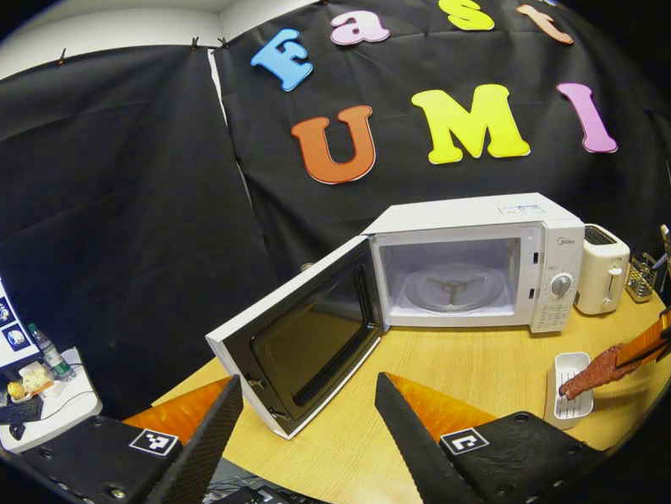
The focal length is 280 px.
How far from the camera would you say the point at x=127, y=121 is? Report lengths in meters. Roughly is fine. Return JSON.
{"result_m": 0.62}

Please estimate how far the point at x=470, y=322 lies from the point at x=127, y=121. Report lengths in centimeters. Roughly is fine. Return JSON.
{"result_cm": 119}

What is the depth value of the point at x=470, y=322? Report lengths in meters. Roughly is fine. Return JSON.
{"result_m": 0.46}

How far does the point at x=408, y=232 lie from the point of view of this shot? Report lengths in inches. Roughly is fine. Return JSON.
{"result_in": 17}

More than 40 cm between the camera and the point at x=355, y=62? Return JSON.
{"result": true}

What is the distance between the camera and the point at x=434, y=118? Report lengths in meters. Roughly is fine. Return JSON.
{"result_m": 0.70}

